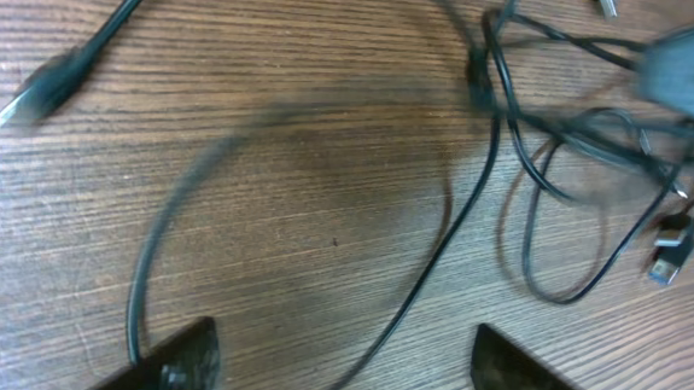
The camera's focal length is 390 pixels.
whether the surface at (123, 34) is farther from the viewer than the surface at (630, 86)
no
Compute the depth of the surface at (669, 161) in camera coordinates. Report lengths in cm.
In this image, the depth of the surface at (669, 161) is roughly 25.4cm.
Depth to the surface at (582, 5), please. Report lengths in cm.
In this image, the depth of the surface at (582, 5) is roughly 20.5cm.
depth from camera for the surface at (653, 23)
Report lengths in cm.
The depth of the surface at (653, 23) is 23.2cm.
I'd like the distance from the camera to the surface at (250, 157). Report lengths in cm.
The distance between the lens and the surface at (250, 157) is 14.1cm.
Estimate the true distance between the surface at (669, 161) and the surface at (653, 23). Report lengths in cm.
The Euclidean distance from the surface at (669, 161) to the surface at (653, 23) measures 8.9cm.
